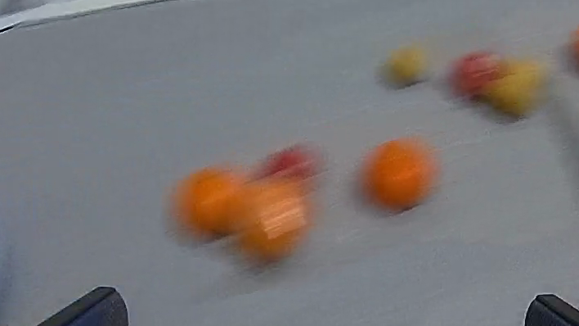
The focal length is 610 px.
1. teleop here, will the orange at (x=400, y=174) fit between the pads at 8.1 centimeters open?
Yes
